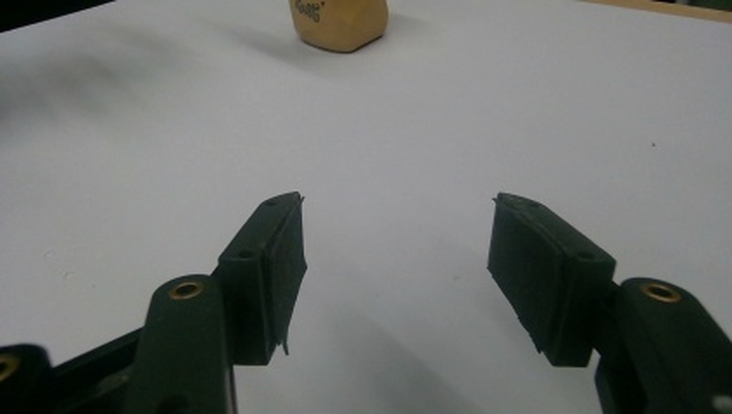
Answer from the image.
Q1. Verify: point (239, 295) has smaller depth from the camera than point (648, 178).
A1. yes

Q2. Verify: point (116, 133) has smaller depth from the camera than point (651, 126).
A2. no

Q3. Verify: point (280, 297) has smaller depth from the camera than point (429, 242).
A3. yes

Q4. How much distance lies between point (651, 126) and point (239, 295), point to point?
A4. 24 cm

